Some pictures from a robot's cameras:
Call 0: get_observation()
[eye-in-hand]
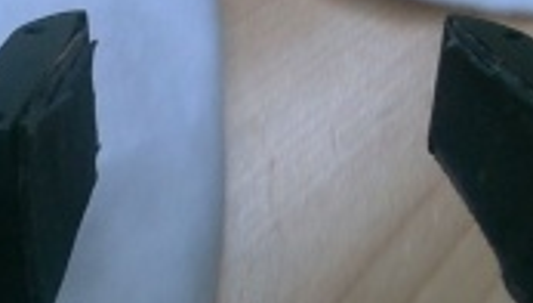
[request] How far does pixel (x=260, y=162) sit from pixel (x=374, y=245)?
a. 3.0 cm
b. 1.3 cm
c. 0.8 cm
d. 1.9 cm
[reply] a
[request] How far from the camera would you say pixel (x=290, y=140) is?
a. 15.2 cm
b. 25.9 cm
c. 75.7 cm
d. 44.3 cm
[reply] a
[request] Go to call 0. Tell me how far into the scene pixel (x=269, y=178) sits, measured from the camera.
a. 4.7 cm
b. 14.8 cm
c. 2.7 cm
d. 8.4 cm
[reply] b
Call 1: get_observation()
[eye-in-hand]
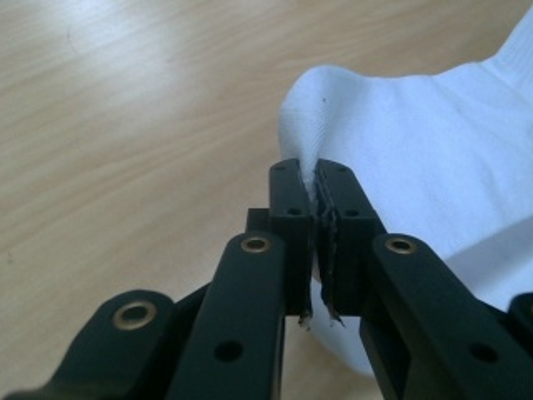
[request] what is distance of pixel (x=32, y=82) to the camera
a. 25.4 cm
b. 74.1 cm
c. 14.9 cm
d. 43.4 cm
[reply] a
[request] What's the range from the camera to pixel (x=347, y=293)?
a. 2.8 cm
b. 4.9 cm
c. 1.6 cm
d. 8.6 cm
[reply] d
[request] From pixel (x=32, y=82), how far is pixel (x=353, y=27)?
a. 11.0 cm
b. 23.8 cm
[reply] b
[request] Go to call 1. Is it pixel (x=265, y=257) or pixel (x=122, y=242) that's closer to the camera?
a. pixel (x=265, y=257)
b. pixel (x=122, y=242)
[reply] a
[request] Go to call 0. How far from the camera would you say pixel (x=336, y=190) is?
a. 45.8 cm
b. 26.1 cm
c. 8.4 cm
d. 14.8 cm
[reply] d
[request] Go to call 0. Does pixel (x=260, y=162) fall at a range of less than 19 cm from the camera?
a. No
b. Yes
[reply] b
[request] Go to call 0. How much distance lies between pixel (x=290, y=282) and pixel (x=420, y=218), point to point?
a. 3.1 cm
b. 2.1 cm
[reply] a
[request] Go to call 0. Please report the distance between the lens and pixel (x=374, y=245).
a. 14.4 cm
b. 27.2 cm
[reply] a
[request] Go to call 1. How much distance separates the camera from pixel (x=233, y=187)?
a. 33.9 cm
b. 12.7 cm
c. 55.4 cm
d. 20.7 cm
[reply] d
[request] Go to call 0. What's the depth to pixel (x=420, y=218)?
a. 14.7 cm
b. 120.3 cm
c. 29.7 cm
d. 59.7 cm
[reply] a
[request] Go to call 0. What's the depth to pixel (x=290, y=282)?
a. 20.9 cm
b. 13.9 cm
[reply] b
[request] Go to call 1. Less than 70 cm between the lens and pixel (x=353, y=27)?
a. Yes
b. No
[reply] a
